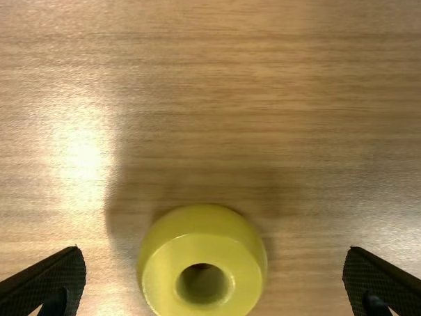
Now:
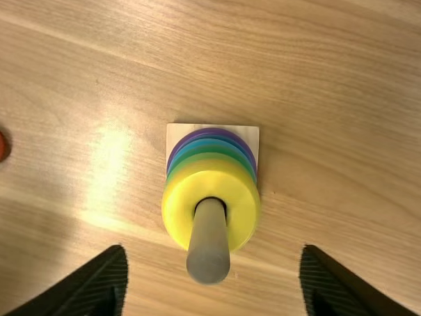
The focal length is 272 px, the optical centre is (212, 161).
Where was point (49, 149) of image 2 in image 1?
out of view
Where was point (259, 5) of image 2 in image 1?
out of view
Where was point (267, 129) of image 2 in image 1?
out of view
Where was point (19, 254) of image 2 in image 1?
out of view
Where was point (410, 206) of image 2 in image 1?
out of view
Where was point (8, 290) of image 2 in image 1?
out of view
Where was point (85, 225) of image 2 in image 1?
out of view
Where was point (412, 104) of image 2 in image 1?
out of view
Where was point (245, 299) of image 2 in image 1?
out of view
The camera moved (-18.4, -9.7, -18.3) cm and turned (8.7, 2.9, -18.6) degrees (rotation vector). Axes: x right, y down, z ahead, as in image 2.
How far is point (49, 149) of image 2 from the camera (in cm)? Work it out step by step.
Same point in image 1: out of view, so can't triangulate
Depth ≈ 26.4 cm
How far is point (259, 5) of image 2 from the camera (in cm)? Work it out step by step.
Same point in image 1: out of view, so can't triangulate
Depth ≈ 24.2 cm
